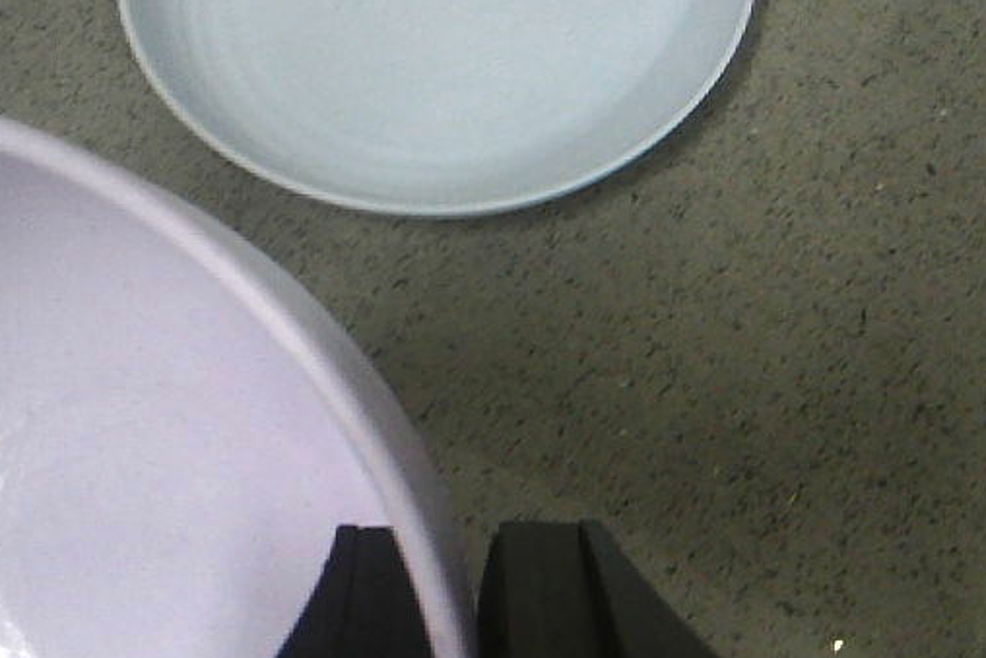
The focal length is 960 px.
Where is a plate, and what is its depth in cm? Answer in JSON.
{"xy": [387, 59], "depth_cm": 34.7}
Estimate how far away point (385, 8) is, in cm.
35.4
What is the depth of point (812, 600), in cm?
27.9
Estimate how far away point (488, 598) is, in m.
0.100
